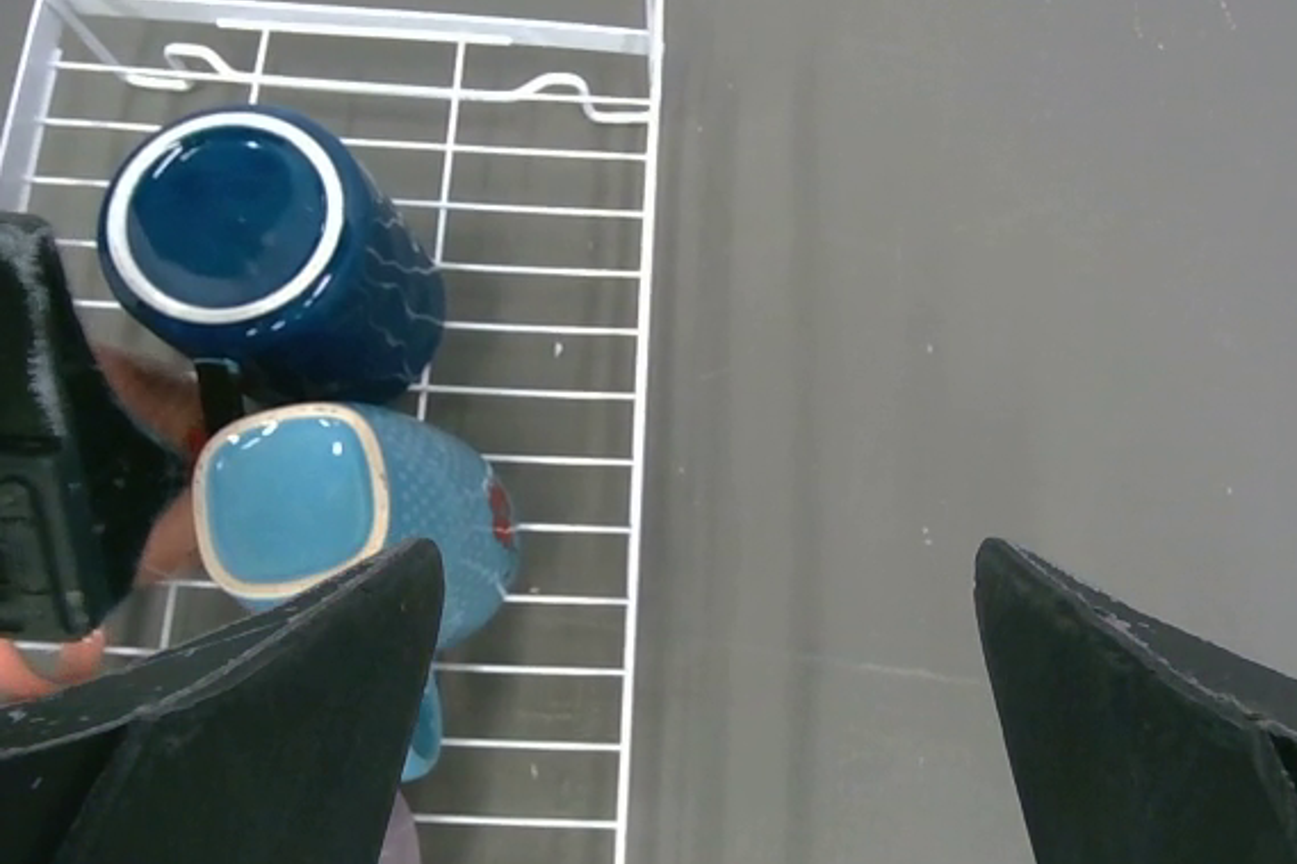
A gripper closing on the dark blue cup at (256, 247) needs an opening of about 7.7 cm.
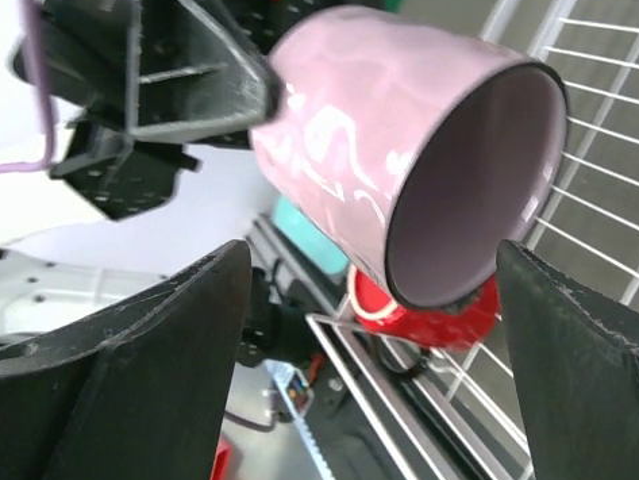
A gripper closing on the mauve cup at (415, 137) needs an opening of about 9.9 cm.
